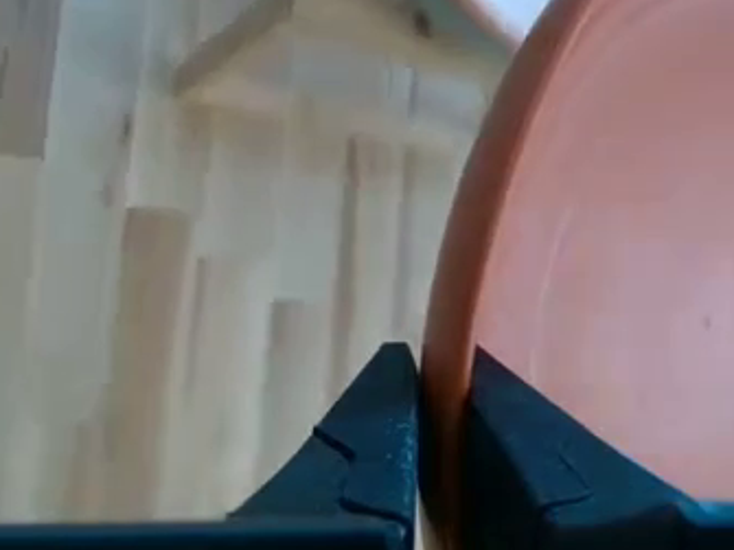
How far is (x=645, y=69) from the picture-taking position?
130 millimetres

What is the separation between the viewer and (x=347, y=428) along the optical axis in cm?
7.6

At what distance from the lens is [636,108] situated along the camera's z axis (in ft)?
0.431

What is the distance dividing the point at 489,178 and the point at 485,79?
0.783 ft

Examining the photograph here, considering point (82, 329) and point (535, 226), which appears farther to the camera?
point (82, 329)

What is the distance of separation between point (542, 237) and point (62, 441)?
333 millimetres

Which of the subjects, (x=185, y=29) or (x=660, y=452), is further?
(x=185, y=29)

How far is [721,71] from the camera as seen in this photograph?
0.141 m

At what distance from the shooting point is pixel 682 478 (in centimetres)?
15.7

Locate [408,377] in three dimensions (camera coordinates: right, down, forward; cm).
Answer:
(0.5, 1.3, 9.1)

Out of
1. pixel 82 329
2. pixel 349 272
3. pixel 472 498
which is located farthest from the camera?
pixel 349 272

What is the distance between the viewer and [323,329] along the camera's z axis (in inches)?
17.91

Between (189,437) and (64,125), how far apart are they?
0.187 m

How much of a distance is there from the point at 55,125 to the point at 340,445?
35.4cm

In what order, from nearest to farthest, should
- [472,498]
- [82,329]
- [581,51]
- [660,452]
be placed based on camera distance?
[472,498], [581,51], [660,452], [82,329]

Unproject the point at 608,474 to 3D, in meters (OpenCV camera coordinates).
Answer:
(0.022, 0.019, 0.067)

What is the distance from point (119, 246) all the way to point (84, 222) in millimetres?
22

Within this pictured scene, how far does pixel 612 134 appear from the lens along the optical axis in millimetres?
129

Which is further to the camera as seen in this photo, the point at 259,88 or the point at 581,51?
the point at 259,88

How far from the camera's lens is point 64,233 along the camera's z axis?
37.6 cm

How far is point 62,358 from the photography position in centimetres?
37.7

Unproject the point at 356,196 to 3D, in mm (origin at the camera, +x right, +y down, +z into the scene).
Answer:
(-7, -52, 465)

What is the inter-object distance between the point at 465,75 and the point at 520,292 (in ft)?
0.685
